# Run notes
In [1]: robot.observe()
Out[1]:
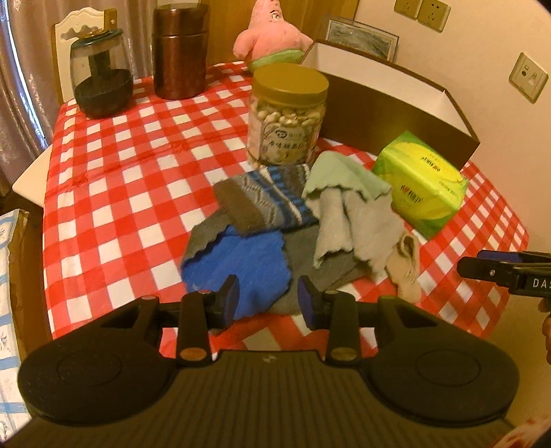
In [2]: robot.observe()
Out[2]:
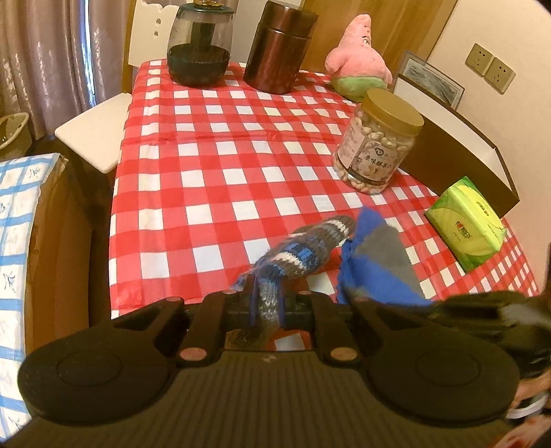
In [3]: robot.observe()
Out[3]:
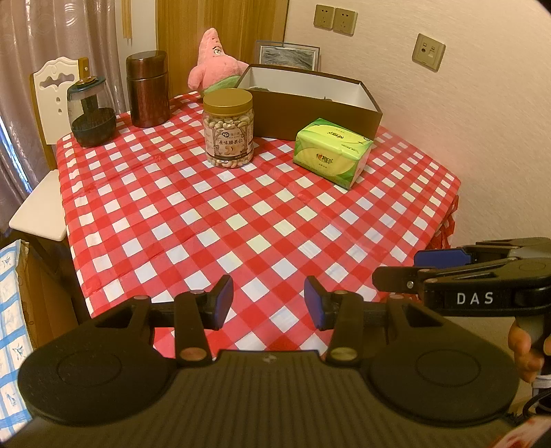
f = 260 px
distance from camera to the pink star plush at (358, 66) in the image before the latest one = 49.4 centimeters.
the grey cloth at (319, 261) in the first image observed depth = 24.0 centimeters.
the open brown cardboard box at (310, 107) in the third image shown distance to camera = 52.2 centimeters.
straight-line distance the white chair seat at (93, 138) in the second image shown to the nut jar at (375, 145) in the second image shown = 90.1 centimeters.
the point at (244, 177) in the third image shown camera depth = 49.5 centimeters.
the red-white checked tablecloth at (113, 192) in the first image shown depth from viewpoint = 30.1 centimeters.
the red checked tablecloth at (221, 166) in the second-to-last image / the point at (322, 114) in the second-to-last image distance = 26.9 centimeters.
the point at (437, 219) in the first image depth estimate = 29.1 centimeters.
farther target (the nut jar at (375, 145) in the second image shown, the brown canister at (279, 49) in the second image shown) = The brown canister.
